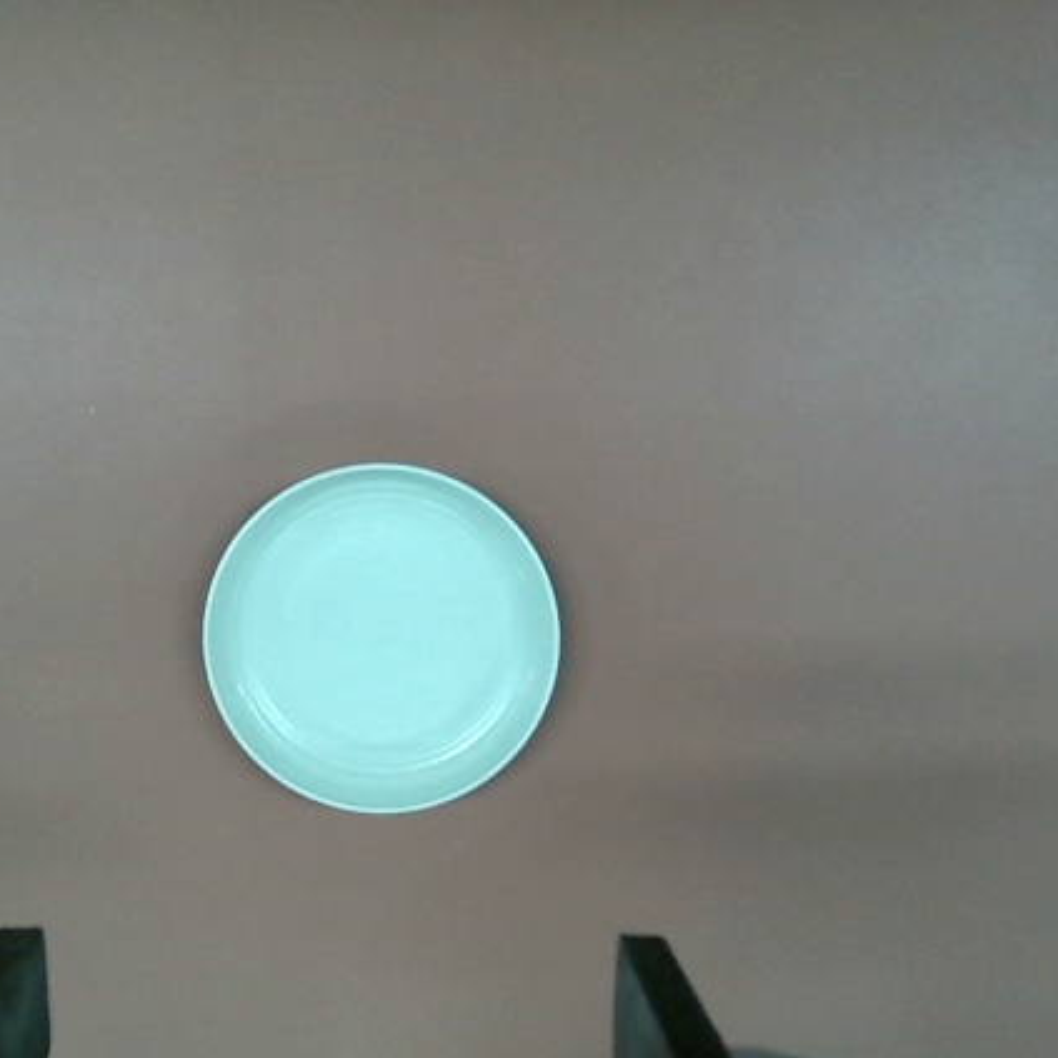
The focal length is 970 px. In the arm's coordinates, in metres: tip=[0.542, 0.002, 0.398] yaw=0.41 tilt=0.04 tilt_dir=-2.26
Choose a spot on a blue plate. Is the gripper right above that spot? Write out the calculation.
Blue plate: pixel (383, 614)
Spot straight below the gripper: (402, 616)
Gap right in the picture ~ -0.011 m
Gap up in the picture ~ 0.002 m
Picture right, in the arm's axes = (cos(yaw), sin(yaw)) = (cos(0.41), sin(0.41)) = (0.917, 0.399)
Picture up, in the arm's axes = (-sin(yaw), cos(yaw)) = (-0.399, 0.917)
Move = gap right * picture right + gap up * picture up = -0.011 * (0.917, 0.399) + 0.002 * (-0.399, 0.917) = (-0.011, -0.003) m
Target = tip + move = (0.542, 0.002) + (-0.011, -0.003) = (0.531, -0.001) m
Length of the move = sqrt((-0.011)**2 + (-0.003)**2) = 0.011 m
Lined up (within 0.02 m)? 0.011 < 0.02, so yes
